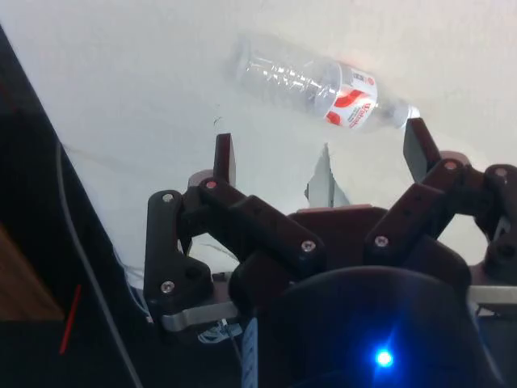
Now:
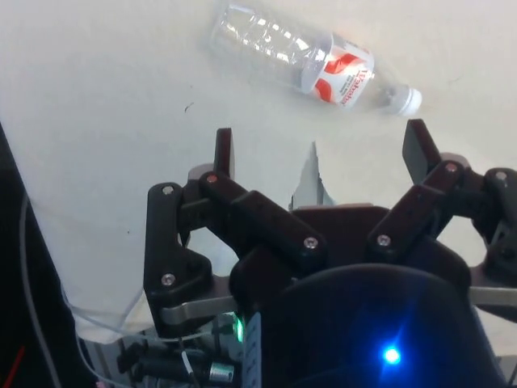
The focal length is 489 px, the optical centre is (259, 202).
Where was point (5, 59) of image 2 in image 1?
[59, 89]
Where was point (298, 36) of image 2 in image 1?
[311, 79]
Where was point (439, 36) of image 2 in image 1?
[436, 61]
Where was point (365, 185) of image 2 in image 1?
[371, 175]
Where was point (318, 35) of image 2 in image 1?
[329, 75]
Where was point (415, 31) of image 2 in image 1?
[415, 57]
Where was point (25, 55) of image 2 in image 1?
[76, 86]
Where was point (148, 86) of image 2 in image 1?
[182, 107]
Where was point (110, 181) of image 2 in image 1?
[152, 177]
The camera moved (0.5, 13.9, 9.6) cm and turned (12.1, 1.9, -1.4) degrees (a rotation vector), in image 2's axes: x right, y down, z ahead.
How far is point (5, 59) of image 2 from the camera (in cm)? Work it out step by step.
In image 1: (59, 89)
Lens distortion: small
Without the rotation = (59, 89) rotated by (-12.1, -1.9, 1.4) degrees = (47, 188)
Shift in y = 188 - 59 = 129 px
Pixels from centre = 188 - 202 = -14 px
Depth = (focal length * move down - pixels from centre * move ahead) / shift = (489 * 13.9 - (-14) * 9.6) / 129 = (6797.1 - (-134.4)) / 129 = 6931.5 / 129 = 53.7 cm
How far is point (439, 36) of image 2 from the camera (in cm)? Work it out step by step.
In image 1: (436, 61)
Lens distortion: small
Without the rotation = (436, 61) rotated by (-12.1, -1.9, 1.4) degrees = (414, 173)
Shift in y = 173 - 36 = 137 px
Pixels from centre = 173 - 202 = -29 px
Depth = (focal length * move down - pixels from centre * move ahead) / shift = (489 * 13.9 - (-29) * 9.6) / 137 = (6797.1 - (-278.4)) / 137 = 7075.5 / 137 = 51.6 cm
